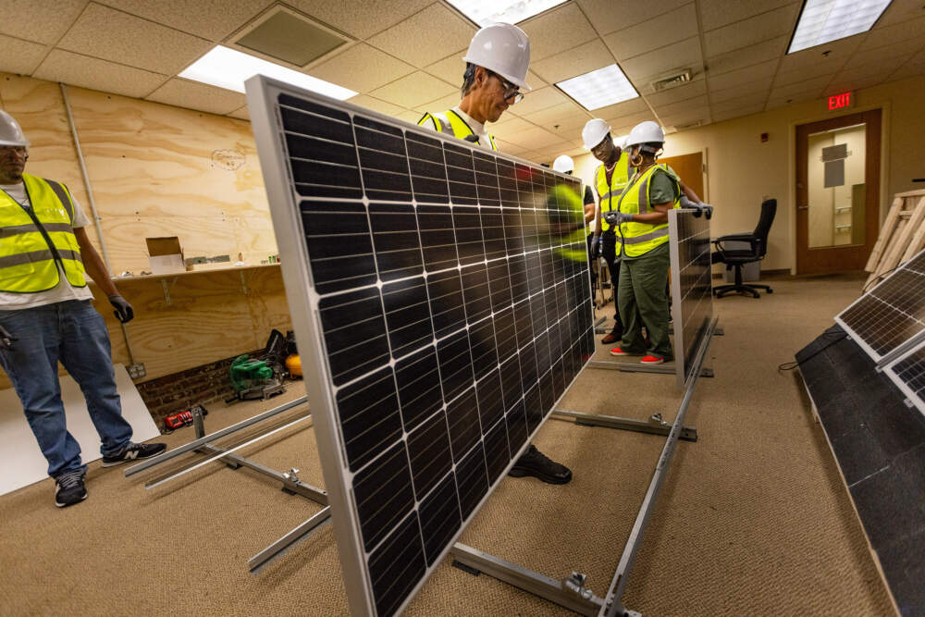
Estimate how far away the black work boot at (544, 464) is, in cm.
165.0
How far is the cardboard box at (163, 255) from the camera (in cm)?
286.5
